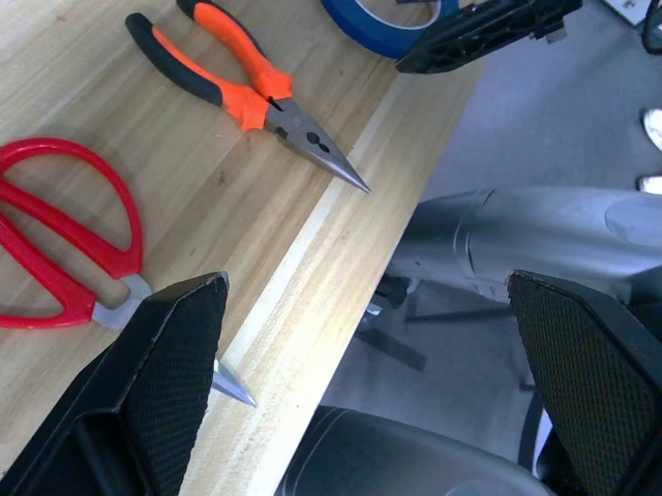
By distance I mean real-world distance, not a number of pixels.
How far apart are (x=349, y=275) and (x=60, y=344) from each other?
5.79 inches

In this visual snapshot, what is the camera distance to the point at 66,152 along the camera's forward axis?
19.4 cm

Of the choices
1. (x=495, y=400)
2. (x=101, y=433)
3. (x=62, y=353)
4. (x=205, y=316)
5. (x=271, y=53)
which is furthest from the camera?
(x=495, y=400)

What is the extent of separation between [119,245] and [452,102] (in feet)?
0.810

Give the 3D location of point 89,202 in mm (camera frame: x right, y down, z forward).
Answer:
(-118, -25, 202)

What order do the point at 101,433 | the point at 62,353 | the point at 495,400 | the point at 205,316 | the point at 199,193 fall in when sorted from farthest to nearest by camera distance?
1. the point at 495,400
2. the point at 199,193
3. the point at 62,353
4. the point at 205,316
5. the point at 101,433

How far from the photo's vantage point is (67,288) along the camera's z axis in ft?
0.586

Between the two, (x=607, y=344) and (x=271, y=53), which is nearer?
(x=607, y=344)

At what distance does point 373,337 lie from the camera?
3.072 feet

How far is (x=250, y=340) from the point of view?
213 mm

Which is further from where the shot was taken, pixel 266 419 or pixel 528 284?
pixel 266 419

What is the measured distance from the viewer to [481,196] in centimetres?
37.0

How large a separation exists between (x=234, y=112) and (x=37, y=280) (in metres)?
0.127

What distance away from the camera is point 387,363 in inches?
36.70

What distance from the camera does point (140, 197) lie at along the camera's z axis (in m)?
0.212

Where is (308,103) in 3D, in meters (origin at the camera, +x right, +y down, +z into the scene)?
(-0.012, -0.096, 0.262)

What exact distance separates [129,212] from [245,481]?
0.141 meters

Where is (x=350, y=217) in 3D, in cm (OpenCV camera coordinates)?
(1.4, -2.1, 25.1)

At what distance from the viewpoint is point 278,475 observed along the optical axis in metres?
0.198

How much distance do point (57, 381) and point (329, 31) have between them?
26.5 cm

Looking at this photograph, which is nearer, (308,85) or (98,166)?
(98,166)

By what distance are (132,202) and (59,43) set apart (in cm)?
10.4

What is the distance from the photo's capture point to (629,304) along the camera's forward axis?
25.9 centimetres
